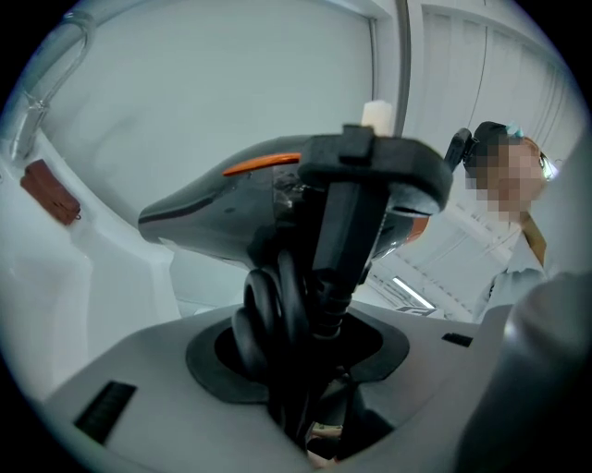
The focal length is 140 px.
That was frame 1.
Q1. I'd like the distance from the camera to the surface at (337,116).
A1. about 30.4in

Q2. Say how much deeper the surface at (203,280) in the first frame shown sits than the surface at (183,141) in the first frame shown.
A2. about 16.1in

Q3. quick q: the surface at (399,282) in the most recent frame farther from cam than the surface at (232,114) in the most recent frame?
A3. yes

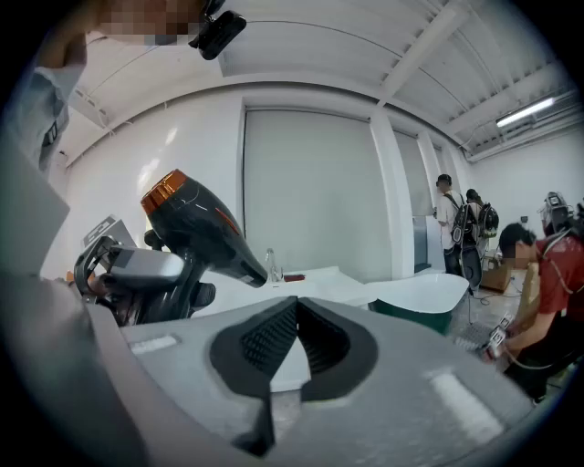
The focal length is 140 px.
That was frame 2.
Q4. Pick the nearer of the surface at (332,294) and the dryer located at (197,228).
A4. the dryer located at (197,228)

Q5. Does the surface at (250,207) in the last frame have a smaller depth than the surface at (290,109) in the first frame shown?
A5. no

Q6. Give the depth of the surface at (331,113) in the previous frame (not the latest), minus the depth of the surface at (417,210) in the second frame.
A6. -33.0in

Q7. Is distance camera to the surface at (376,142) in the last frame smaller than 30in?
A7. no

